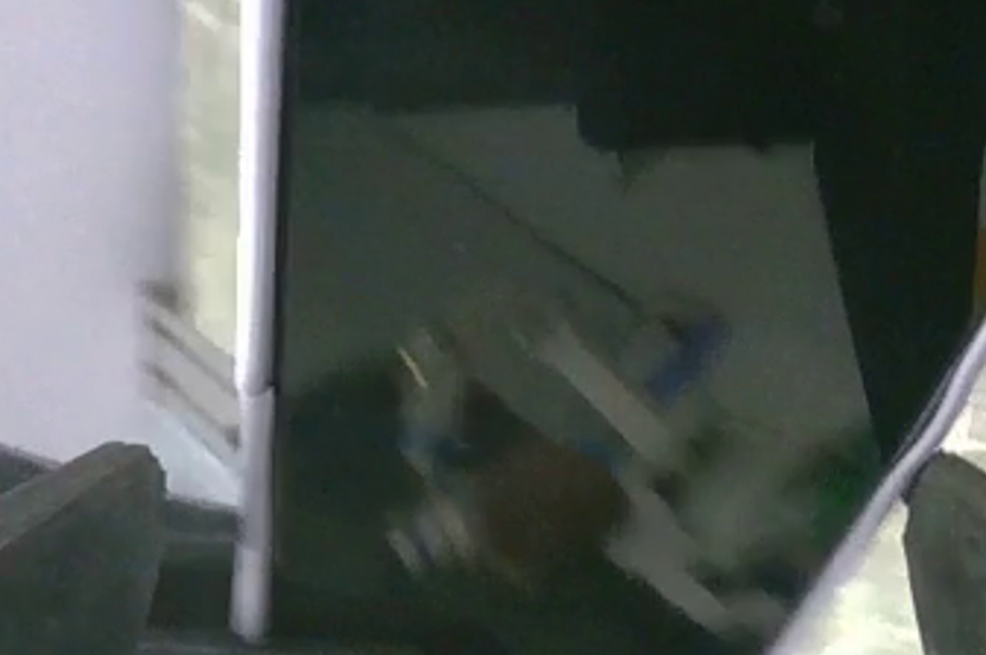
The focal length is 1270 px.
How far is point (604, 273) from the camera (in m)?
0.118
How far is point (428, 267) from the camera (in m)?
0.116
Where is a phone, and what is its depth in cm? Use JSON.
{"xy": [703, 77], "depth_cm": 10.1}
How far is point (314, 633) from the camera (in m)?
0.164
